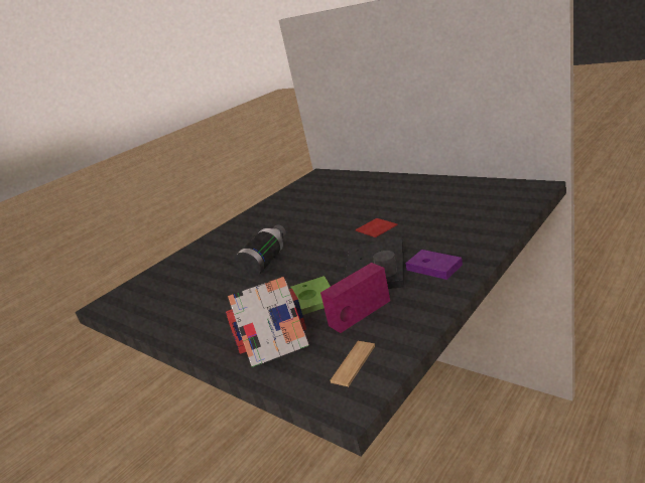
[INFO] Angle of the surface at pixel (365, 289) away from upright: 0 deg
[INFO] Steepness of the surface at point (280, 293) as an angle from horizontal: 53 deg
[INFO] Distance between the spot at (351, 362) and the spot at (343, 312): 11cm
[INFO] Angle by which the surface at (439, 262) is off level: 0 deg
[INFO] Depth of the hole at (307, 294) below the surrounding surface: 1cm
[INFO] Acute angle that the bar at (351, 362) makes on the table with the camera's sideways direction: 61 deg
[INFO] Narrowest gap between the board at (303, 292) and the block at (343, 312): 4cm
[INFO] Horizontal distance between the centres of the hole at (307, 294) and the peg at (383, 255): 14cm
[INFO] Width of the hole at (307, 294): 3cm
